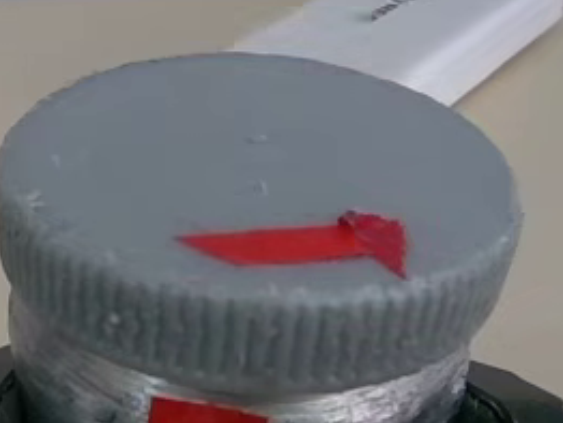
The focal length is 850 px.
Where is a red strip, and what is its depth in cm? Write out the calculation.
Location: (359, 235)
Opposite edges: (220, 233), (405, 245)
Span in pixels = √((405 − 220)² + (245 − 233)²) = 185 px
True span ≈ 1.4 cm
Distance = focal length × true span ÷ span in pixels = 850 × 1.4 ÷ 185 = 6.4 cm
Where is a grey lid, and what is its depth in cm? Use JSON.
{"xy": [153, 153], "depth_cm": 7.7}
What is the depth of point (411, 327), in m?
0.063
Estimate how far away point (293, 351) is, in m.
0.062
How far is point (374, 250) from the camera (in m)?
0.065
